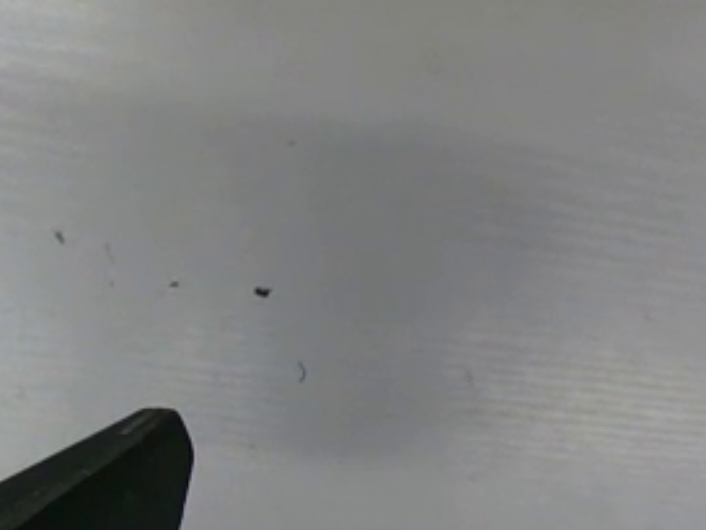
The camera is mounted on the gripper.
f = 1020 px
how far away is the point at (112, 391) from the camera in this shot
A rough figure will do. 266 mm
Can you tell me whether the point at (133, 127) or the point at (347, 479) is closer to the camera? the point at (133, 127)
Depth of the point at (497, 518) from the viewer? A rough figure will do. 296 mm
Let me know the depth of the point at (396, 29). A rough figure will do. 248 mm
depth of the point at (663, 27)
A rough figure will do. 257 mm
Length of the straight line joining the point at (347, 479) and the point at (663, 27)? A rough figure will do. 148 mm
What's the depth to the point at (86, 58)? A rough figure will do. 241 mm
